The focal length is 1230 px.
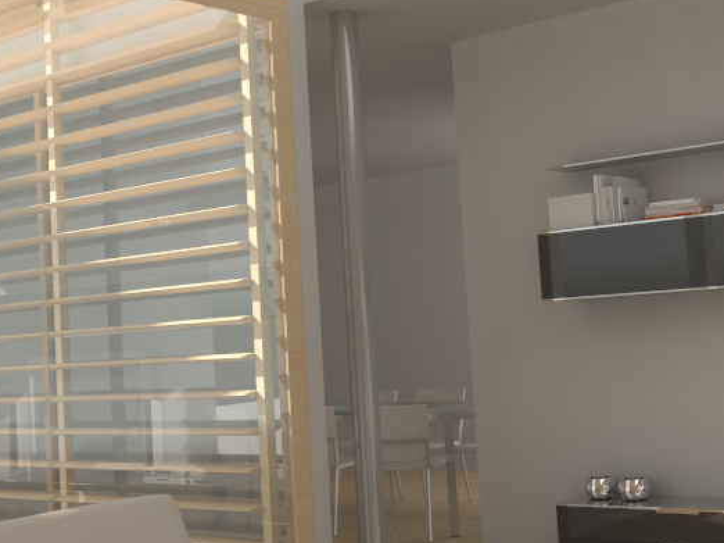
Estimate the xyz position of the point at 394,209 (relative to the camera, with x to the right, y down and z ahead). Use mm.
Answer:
(308, -583, 11465)

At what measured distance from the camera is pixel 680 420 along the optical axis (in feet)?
17.5

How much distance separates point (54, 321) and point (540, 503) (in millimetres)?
2595

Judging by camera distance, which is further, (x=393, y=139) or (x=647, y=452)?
(x=393, y=139)

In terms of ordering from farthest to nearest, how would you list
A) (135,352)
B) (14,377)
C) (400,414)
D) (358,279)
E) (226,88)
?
1. (400,414)
2. (358,279)
3. (226,88)
4. (135,352)
5. (14,377)

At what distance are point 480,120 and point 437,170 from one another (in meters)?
5.05

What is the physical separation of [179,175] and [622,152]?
2.03m

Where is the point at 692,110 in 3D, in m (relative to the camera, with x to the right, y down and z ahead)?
(1.45, -0.71, 5.29)

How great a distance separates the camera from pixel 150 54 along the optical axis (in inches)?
186

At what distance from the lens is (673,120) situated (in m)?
5.35

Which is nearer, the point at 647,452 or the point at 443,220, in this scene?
the point at 647,452

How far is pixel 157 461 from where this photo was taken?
461cm

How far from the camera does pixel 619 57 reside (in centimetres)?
554

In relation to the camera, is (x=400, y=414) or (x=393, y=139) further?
(x=393, y=139)

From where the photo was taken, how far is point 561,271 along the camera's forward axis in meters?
5.41

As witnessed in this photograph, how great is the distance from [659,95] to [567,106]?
19.2 inches

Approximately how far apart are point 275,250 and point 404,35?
149 centimetres

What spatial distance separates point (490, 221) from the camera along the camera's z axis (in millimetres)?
6036

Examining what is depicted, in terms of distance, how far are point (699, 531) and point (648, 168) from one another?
160 cm

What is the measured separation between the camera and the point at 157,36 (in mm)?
4749

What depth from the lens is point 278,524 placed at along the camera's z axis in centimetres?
503

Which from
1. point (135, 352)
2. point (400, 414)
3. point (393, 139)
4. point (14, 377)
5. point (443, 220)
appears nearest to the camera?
point (14, 377)

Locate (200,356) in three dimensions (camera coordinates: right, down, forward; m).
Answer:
(-0.61, 0.32, 4.79)
